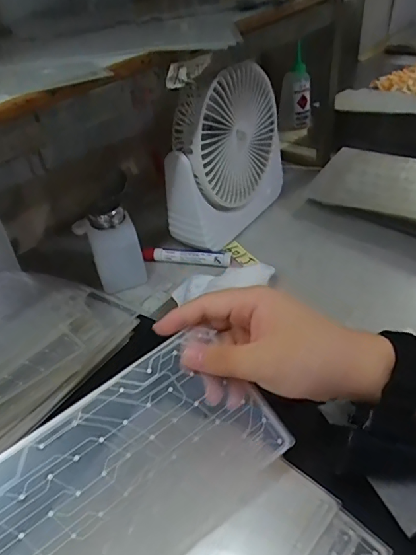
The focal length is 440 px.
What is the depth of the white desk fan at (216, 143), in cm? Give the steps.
Opposite edges: (217, 74), (228, 243)
True size ≈ 20.9 cm
Size in pixels = √((228 - 217)² + (243 - 74)²) = 169 px
Distance from the camera = focal length × true size / size in pixels = 440 × 20.9 / 169 = 54.4 cm
